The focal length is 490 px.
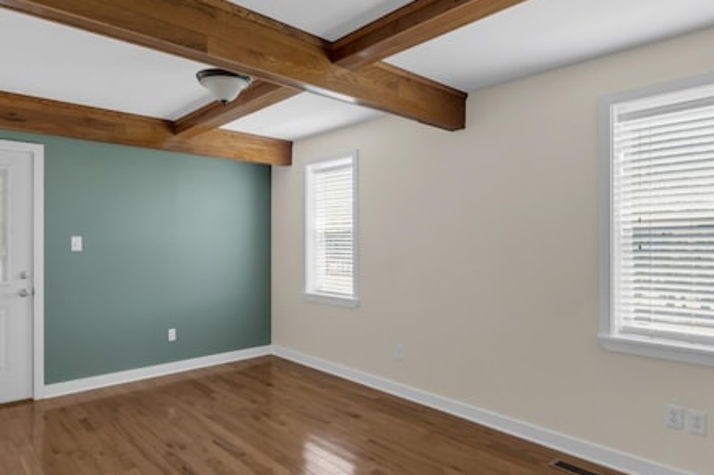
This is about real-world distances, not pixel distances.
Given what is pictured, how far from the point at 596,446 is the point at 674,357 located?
0.73 metres

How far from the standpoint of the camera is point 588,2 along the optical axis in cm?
242

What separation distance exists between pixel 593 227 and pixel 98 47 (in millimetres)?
3166

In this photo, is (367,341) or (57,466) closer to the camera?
(57,466)

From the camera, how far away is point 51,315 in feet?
13.1

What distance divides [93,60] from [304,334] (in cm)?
339

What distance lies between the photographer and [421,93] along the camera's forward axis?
3.47 meters

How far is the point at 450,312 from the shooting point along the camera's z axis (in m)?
3.92

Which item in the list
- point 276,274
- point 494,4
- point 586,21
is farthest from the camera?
point 276,274

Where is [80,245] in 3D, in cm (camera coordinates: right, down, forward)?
(-249, 7, 418)

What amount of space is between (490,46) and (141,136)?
3080 mm

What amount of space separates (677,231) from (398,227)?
2.00m

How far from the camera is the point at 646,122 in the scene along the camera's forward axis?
302 centimetres

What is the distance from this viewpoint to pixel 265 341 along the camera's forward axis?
5.67 m

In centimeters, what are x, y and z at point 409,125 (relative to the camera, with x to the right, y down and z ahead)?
(43, -95, 420)

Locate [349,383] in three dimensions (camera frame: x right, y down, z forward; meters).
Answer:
(-0.09, 1.38, 4.64)

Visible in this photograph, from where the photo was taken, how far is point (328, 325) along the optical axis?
197 inches

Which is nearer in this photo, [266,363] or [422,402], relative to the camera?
[422,402]

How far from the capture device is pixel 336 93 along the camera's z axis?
9.53 feet

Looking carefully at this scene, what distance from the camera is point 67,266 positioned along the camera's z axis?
4.10 m

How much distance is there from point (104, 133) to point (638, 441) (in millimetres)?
4487

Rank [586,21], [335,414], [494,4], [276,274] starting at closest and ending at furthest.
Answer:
[494,4], [586,21], [335,414], [276,274]
